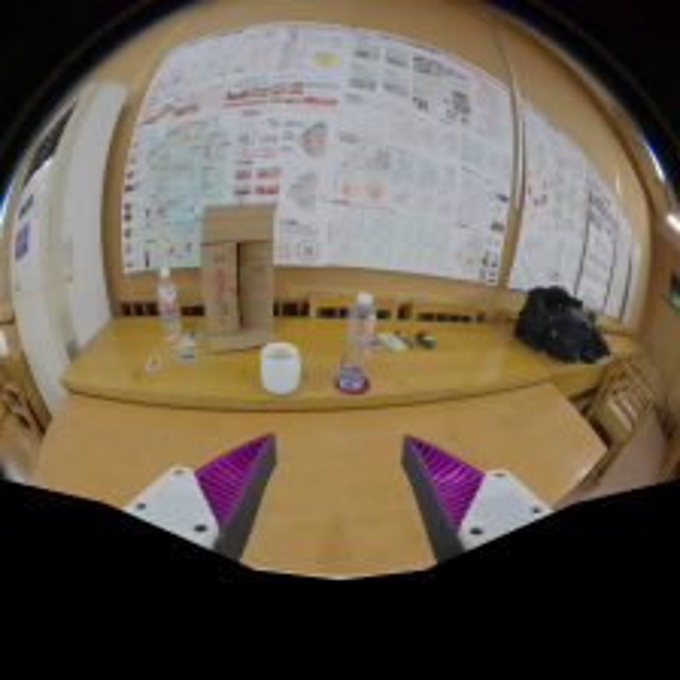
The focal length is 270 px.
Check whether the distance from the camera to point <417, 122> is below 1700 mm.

Yes.

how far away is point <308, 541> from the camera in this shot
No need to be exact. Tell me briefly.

Point <308, 541> is at a depth of 339 mm.

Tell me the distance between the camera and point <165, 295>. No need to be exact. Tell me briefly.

In camera coordinates, point <165, 295> has a depth of 671 mm.

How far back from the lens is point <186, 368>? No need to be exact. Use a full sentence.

The distance from the camera to point <186, 368> comes out to 626 mm.

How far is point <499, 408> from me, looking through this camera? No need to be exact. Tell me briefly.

The photo places point <499, 408> at a depth of 692 mm.

